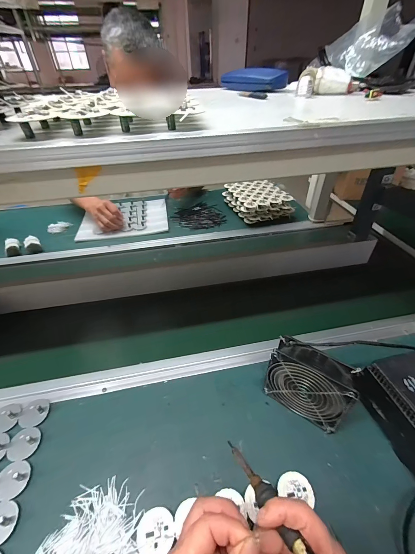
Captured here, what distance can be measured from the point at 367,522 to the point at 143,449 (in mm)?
314

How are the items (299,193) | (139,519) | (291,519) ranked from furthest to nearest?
(299,193), (139,519), (291,519)

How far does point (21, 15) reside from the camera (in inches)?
11.20

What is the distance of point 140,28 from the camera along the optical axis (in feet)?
2.306

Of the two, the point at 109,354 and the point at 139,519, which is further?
the point at 109,354

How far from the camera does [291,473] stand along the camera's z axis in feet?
1.124

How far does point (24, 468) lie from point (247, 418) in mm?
337

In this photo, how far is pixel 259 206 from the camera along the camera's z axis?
86.6cm

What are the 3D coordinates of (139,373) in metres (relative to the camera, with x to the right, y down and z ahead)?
(-0.138, 0.197, 0.511)

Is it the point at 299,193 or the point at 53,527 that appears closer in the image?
the point at 53,527

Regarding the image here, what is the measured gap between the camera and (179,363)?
0.535 m

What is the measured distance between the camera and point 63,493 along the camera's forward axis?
34.3cm

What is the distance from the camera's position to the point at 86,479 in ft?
1.172

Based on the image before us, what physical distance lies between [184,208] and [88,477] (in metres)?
0.861

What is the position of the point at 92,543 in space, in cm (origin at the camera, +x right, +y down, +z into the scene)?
(-14.0, 32.5, 30.6)

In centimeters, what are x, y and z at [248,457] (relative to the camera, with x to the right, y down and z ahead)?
(6.1, 26.9, 37.4)

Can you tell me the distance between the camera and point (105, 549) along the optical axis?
0.991 ft

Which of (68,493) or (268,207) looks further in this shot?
(268,207)

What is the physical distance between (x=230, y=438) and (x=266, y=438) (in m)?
0.057

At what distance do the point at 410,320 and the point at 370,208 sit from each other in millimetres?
268

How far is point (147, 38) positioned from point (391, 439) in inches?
42.47

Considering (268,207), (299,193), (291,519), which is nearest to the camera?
(291,519)

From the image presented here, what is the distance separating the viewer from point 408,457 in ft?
1.144
